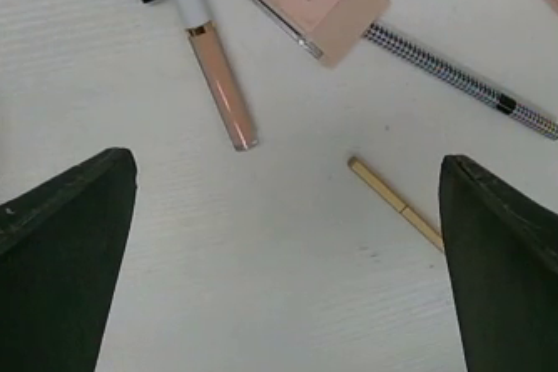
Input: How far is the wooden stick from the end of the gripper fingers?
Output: 19.2 centimetres
